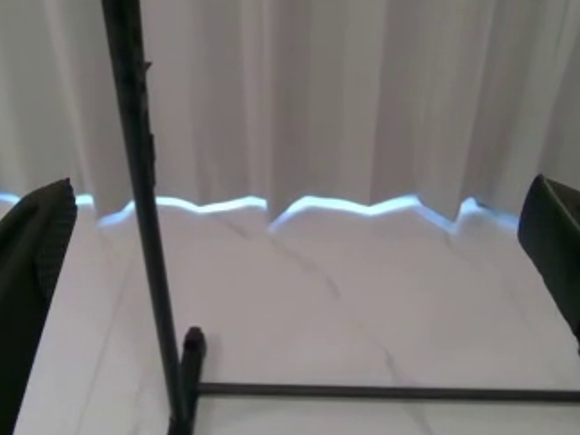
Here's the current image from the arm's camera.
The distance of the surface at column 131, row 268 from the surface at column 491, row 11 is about 0.92 m.
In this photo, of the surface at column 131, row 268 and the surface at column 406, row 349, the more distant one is the surface at column 131, row 268.
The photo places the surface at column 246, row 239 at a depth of 1.36 m.
